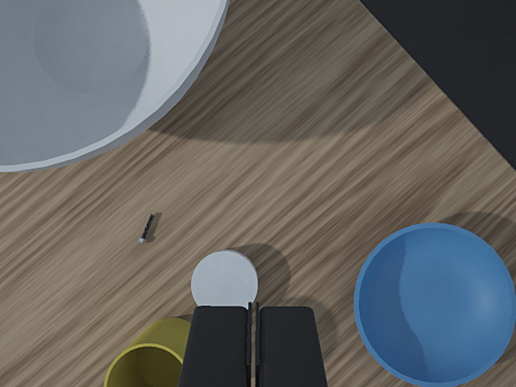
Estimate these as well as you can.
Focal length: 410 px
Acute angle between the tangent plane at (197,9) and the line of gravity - 39°
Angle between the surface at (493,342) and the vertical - 27°
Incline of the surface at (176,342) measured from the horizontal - 90°
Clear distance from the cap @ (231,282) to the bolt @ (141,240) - 3.7 centimeters
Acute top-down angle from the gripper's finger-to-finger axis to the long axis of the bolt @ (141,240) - 68°
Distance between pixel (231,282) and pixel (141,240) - 6.5 centimeters
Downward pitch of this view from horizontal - 86°
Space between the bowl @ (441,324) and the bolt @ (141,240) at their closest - 13.4 centimeters
